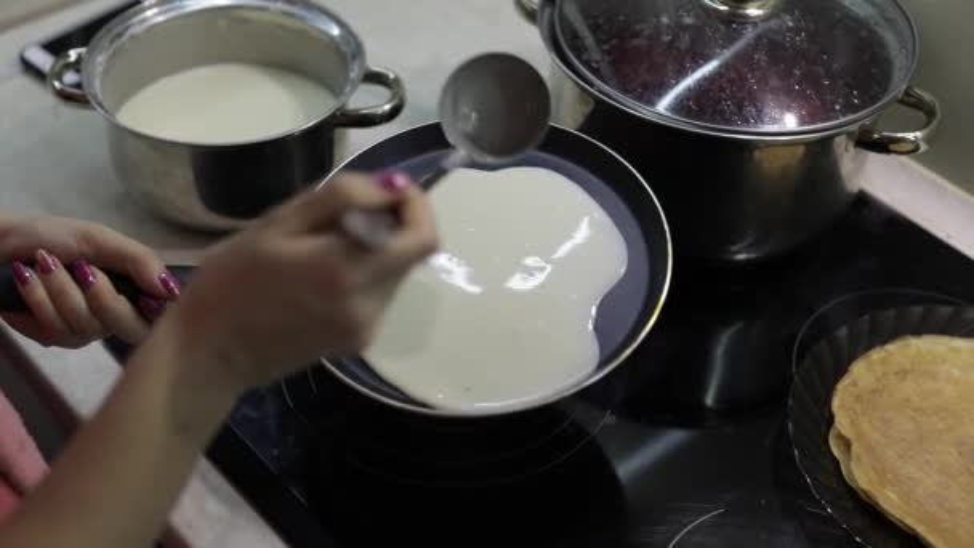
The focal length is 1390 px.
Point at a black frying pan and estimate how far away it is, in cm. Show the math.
Position in the image: (591, 178)
Opposite edges: (338, 169), (668, 242)
Size in the image = √((668 - 338)² + (242 - 169)²) = 338 px
Actual size ≈ 22.8 cm
Distance = focal length × actual size / size in the image = 1390 × 22.8 / 338 = 93.8 cm
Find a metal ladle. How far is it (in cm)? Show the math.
Position in the image: (476, 127)
Opposite edges: (358, 239), (537, 71)
Size in the image = √((537 - 358)² + (239 - 71)²) = 245 px
Actual size ≈ 15.9 cm
Distance = focal length × actual size / size in the image = 1390 × 15.9 / 245 = 90.2 cm
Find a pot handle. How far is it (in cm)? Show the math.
Position in the image: (905, 137)
Opposite edges: (870, 151), (937, 103)
Size in the image = √((937 - 870)² + (151 - 103)²) = 82 px
Actual size ≈ 5.6 cm
Distance = focal length × actual size / size in the image = 1390 × 5.6 / 82 = 94.9 cm
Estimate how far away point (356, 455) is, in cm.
90.6
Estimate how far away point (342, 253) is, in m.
0.589
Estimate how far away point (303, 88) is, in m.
1.067
